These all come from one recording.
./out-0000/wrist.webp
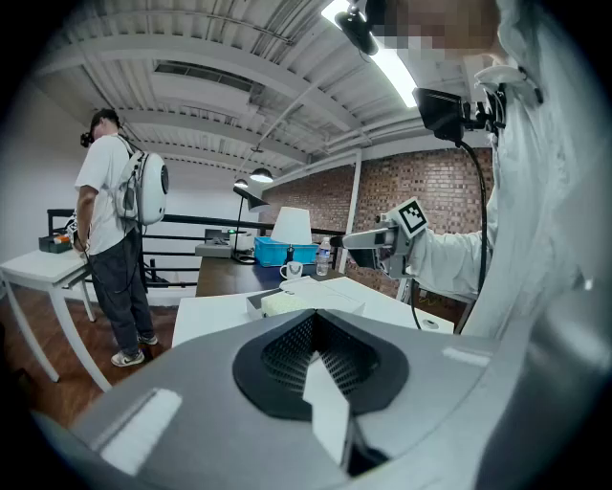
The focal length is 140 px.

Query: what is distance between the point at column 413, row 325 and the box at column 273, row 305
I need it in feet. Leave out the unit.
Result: 1.6
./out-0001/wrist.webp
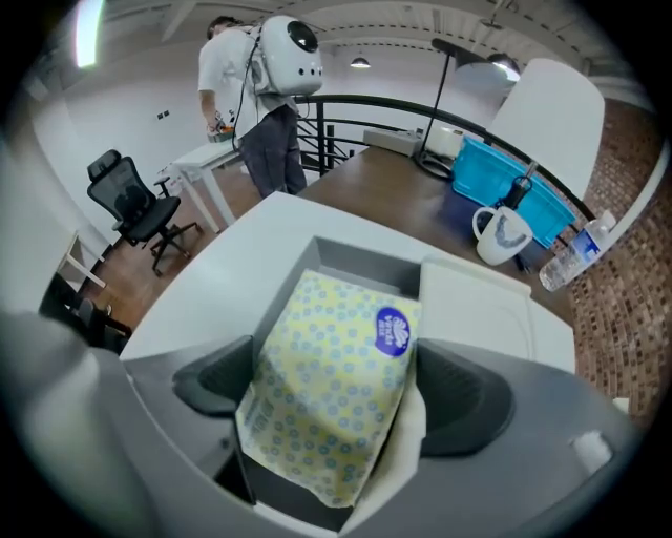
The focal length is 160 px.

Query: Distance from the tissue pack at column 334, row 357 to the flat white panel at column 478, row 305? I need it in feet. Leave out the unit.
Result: 0.4
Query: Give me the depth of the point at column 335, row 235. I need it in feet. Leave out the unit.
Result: 0.8
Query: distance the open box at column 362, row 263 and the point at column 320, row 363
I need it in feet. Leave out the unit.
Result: 0.4
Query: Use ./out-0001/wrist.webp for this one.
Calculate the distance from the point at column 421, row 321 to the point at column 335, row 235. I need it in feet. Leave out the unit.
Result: 0.6
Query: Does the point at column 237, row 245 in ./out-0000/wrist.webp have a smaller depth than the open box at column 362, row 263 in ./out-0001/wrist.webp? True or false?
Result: False.
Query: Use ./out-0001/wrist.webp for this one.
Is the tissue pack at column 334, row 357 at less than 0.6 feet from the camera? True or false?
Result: True.
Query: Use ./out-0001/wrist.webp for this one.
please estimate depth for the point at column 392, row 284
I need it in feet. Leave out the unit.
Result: 0.6
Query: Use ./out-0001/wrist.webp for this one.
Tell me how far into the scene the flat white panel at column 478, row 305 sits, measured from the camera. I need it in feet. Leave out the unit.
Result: 0.4
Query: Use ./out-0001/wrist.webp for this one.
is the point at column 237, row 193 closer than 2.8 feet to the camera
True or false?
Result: False.
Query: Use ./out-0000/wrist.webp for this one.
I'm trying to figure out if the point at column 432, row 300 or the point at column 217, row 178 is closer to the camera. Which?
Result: point at column 432, row 300
